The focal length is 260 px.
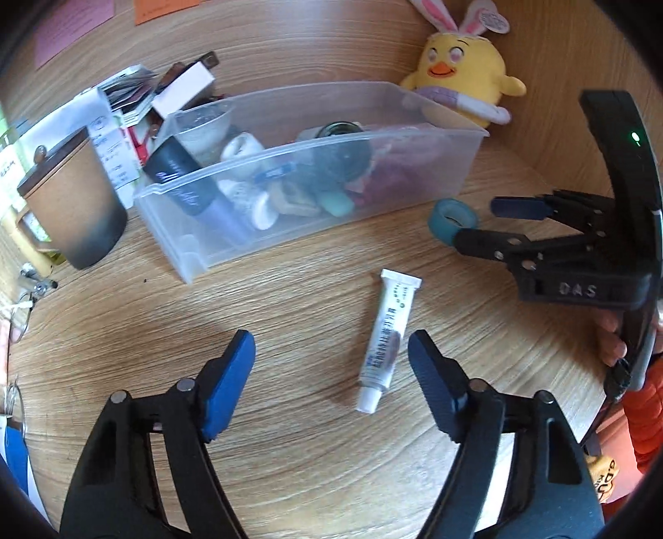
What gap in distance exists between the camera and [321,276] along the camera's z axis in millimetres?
164

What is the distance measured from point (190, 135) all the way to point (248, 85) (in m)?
0.136

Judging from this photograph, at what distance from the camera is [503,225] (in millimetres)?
200

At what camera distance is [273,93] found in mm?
215

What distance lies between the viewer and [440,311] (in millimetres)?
148

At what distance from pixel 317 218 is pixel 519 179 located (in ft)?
0.965

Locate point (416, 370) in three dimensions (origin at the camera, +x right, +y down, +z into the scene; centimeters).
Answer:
(3.6, 4.3, 9.8)

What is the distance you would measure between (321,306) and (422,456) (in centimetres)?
10.4

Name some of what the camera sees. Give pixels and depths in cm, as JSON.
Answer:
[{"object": "white tube", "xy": [388, 342], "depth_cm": 12.2}, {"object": "wooden desk", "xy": [290, 435], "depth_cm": 10.4}]

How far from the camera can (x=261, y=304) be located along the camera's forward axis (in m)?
0.150

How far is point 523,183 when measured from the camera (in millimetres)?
256

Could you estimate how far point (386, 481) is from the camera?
89 mm

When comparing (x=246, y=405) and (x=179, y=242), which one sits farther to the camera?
(x=179, y=242)

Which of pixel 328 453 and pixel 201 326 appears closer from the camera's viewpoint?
pixel 328 453

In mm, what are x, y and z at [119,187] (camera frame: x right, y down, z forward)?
(-242, -92, 204)

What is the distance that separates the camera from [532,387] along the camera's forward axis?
111 millimetres

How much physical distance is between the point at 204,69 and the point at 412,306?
309mm
